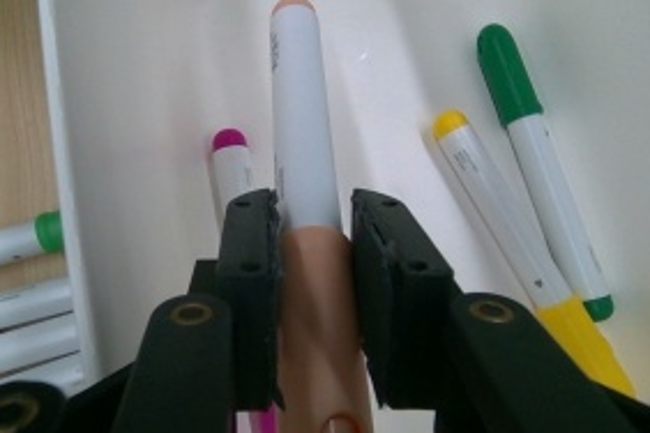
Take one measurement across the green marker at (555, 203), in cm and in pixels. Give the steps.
Real size: about 13.1 cm
Edge pixels: (487, 26), (599, 318)
Size in pixels = sqrt((599 - 487)^2 + (318 - 26)^2) = 313 px
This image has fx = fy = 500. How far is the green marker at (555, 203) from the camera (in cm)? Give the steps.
Depth = focal length * real size / size in pixels = 500 * 13.1 / 313 = 20.9 cm
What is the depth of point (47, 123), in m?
0.229
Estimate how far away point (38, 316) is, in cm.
19.3
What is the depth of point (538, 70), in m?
0.222
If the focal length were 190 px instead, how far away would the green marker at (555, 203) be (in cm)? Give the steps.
Depth = focal length * real size / size in pixels = 190 * 13.1 / 313 = 8.0 cm
